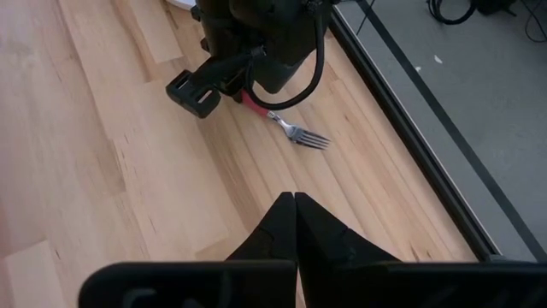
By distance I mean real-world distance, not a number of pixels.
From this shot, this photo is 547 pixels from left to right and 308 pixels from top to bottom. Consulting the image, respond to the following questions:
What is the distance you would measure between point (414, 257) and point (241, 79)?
325 millimetres

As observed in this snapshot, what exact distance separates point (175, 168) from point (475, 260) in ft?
1.405

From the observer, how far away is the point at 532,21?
6.445 feet

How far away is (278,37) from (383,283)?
0.221 metres

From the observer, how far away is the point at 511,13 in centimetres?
195.8

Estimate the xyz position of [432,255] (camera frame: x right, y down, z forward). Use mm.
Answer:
(218, 135, 372)

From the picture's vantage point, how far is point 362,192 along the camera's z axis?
38.7cm

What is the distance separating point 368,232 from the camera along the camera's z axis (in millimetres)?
369

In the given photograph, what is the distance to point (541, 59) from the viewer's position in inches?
72.51

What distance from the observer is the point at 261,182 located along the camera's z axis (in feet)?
1.210

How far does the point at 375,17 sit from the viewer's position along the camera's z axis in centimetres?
172.0

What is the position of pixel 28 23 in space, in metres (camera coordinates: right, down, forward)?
(-0.346, -0.189, 0.391)

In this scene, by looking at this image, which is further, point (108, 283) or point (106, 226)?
point (106, 226)

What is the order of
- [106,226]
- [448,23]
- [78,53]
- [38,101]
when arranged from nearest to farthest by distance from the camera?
[106,226]
[38,101]
[78,53]
[448,23]

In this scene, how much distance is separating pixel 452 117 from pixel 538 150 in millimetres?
548

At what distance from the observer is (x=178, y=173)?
35.5 centimetres

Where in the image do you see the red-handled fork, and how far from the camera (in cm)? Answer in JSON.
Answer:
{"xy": [294, 133], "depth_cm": 40.0}

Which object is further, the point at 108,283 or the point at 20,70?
the point at 20,70
